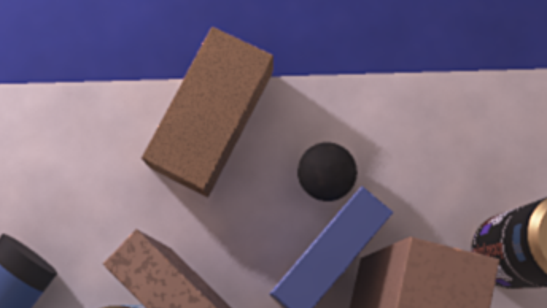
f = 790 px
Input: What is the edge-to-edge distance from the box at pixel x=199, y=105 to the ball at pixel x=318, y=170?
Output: 2 in.
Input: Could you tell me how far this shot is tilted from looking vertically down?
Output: 10 degrees.
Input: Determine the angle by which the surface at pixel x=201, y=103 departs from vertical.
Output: 90 degrees.
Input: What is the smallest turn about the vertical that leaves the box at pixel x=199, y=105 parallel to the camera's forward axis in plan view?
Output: 22 degrees.
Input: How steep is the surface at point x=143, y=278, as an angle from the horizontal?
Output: 0 degrees.
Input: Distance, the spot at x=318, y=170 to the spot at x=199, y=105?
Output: 4 in.
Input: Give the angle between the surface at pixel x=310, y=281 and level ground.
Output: 0 degrees.
